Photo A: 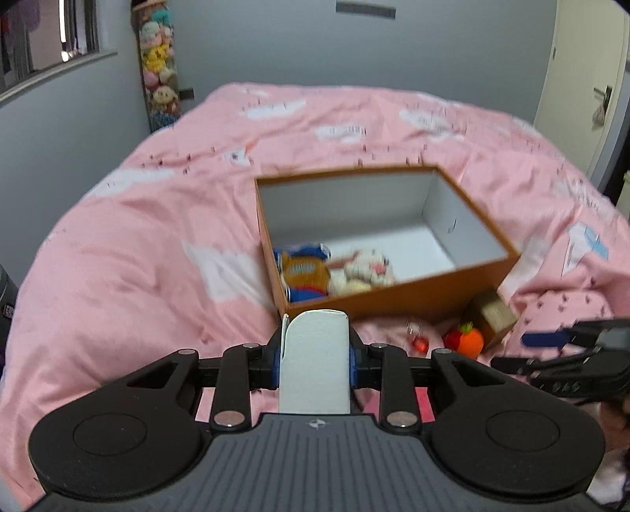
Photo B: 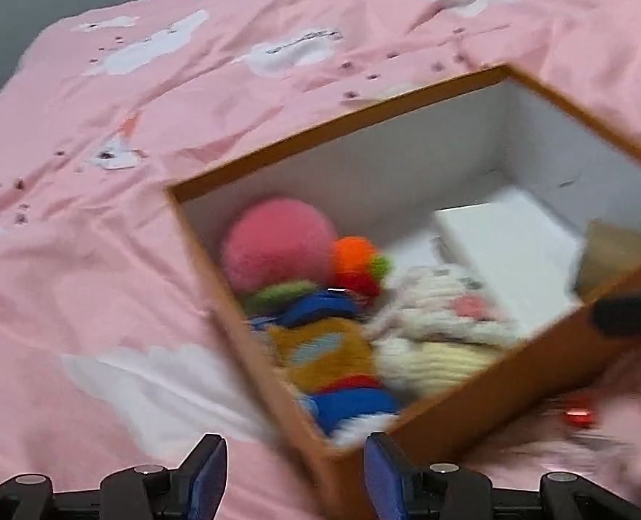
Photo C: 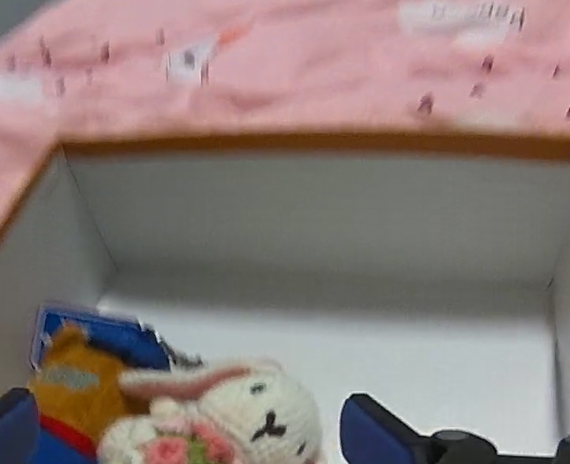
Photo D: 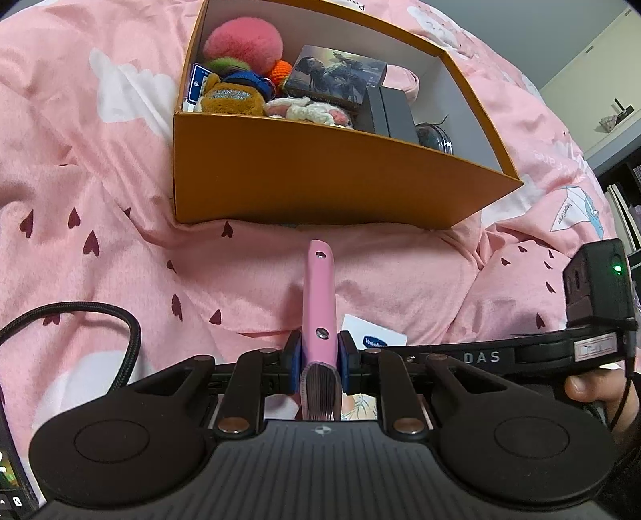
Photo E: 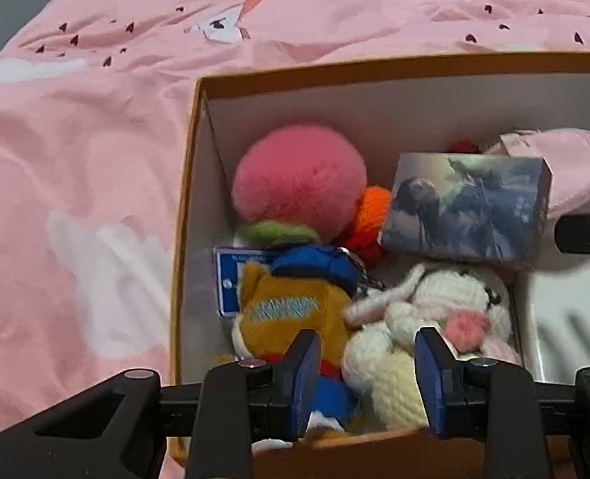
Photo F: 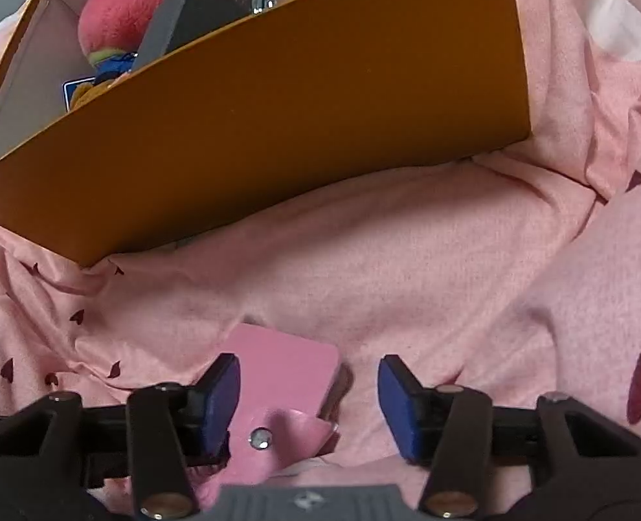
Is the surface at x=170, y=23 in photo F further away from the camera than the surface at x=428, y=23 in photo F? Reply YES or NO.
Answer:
YES
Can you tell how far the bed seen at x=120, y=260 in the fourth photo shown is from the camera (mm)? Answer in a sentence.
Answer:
Along the camera's viewing axis, the bed seen at x=120, y=260 in the fourth photo shown is 127 millimetres out.
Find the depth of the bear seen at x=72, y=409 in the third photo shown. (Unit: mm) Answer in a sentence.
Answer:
The bear seen at x=72, y=409 in the third photo shown sits 265 millimetres from the camera.
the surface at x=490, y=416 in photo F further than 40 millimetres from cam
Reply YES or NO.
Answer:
YES
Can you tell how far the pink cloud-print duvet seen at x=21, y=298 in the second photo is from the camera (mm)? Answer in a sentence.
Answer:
The estimated depth of the pink cloud-print duvet seen at x=21, y=298 in the second photo from the camera is 364 millimetres.
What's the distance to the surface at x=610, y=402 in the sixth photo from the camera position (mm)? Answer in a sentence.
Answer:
By my estimate, the surface at x=610, y=402 in the sixth photo is 91 millimetres from the camera.
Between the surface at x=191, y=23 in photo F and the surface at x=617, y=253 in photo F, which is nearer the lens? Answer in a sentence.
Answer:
Of the surface at x=617, y=253 in photo F and the surface at x=191, y=23 in photo F, the one in front from the camera's view is the surface at x=617, y=253 in photo F.
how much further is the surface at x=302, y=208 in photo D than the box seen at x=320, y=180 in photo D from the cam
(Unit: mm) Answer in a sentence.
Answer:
Subtracting the depth of the box seen at x=320, y=180 in photo D from that of the surface at x=302, y=208 in photo D gives 32 millimetres.
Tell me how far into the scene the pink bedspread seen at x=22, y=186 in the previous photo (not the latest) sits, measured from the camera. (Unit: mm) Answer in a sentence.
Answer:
Relative to the camera, the pink bedspread seen at x=22, y=186 in the previous photo (not the latest) sits at a depth of 321 millimetres.
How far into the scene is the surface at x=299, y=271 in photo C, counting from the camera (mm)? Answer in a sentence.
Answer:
Seen from the camera, the surface at x=299, y=271 in photo C lies at a depth of 371 millimetres.
